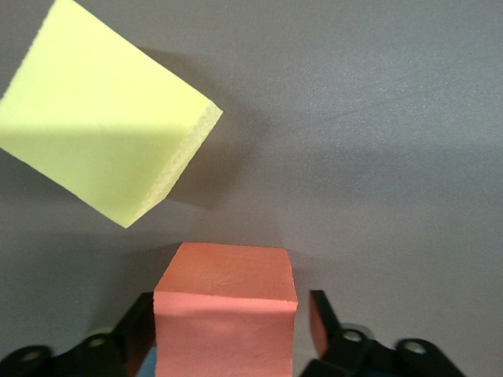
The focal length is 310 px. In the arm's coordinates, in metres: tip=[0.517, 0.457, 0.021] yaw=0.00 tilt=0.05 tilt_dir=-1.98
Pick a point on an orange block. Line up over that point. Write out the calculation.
Orange block: at (223, 313)
Where the gripper would land: (233, 300)
Offset right in the image ≈ -0.001 m
Offset up in the image ≈ 0.016 m (measured in the arm's xy plane; from this camera angle, the point appears below the landing spot)
Image right, in the arm's axes = (cos(yaw), sin(yaw)) = (cos(0.00), sin(0.00)) = (1.000, 0.000)
Image up, in the arm's axes = (-sin(yaw), cos(yaw)) = (0.000, 1.000)
Move = offset right × image right + offset up × image up = -0.001 × (1.000, 0.000) + 0.016 × (0.000, 1.000) = (-0.001, 0.016) m
Goal = tip + move = (0.517, 0.457) + (-0.001, 0.016) = (0.516, 0.473) m
Length of the move = √((-0.001)² + 0.016²) = 0.016 m
Lined up before moving (within 0.02 m)? 0.016 < 0.02, so yes
